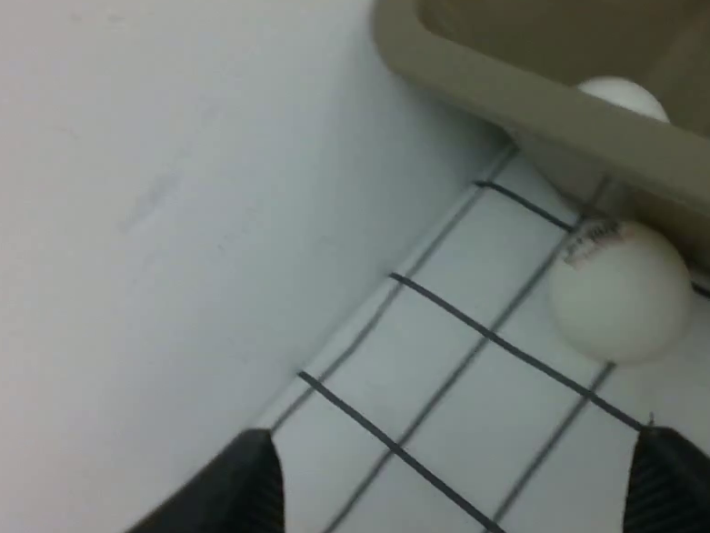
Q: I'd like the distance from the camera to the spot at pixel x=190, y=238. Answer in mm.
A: Its depth is about 239 mm.
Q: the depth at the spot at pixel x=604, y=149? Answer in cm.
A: The spot at pixel x=604, y=149 sits about 17.5 cm away.
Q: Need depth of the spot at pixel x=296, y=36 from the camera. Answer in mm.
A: Around 235 mm.
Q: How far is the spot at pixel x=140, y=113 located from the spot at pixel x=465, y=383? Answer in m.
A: The distance is about 0.127 m.
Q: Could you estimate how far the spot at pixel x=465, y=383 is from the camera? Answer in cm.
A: 26.3 cm from the camera.
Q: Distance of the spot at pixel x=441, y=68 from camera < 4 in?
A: no
